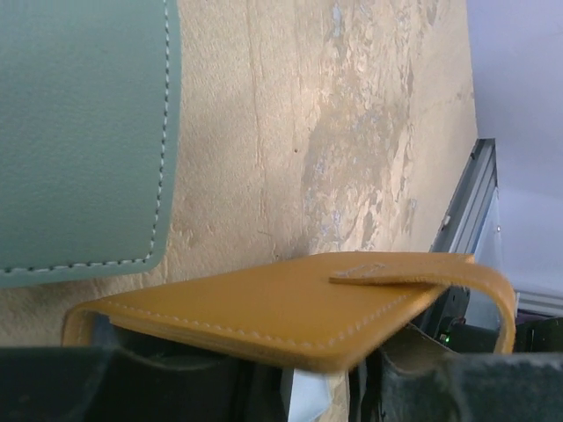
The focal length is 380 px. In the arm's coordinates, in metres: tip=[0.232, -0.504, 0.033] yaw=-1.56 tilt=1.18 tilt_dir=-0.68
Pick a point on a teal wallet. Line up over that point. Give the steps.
Teal wallet: at (71, 72)
Spot straight below the gripper: (313, 274)
Offset right in the picture: about -0.087 m
Offset up in the picture: about 0.053 m
Picture right, in the arm's axes = (cos(yaw), sin(yaw)) = (cos(-1.56), sin(-1.56)) = (0.011, -1.000)
Picture up, in the arm's axes = (-sin(yaw), cos(yaw)) = (1.000, 0.011)
Move = offset right * picture right + offset up * picture up = -0.087 * (0.011, -1.000) + 0.053 * (1.000, 0.011) = (0.052, 0.088) m
Target = tip + move = (0.232, -0.504) + (0.052, 0.088) = (0.284, -0.416) m
Length of the move = sqrt(0.052^2 + 0.088^2) = 0.102 m
Lined up to begin with (within 0.02 m)? 0.102 >= 0.02, so no
